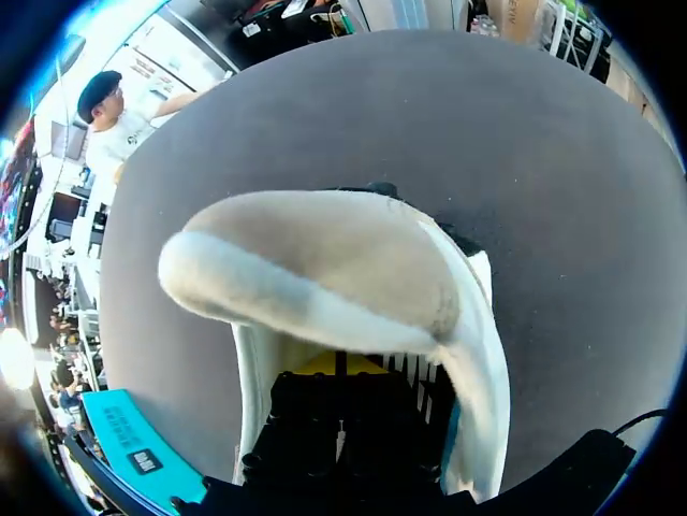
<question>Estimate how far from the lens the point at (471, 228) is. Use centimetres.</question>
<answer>12.3 cm</answer>
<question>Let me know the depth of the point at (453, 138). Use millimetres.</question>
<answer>133 mm</answer>
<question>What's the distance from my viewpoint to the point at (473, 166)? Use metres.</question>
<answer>0.127 m</answer>
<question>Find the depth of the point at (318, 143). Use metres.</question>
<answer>0.168 m</answer>
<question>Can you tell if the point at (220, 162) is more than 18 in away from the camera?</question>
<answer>nope</answer>
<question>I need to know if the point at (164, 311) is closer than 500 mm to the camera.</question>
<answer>yep</answer>
